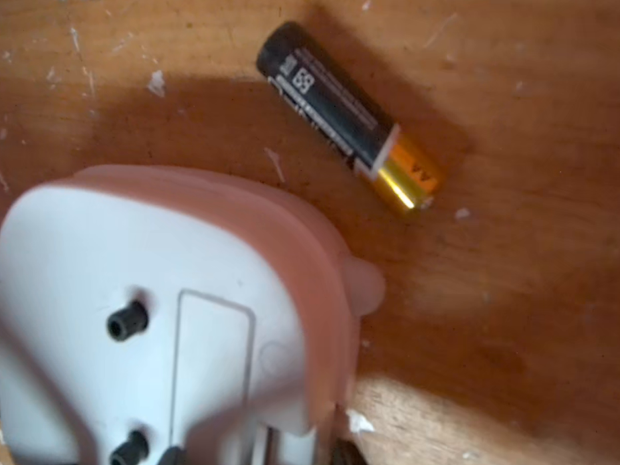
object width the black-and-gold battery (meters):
0.012
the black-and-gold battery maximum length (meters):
0.049
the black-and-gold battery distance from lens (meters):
0.099
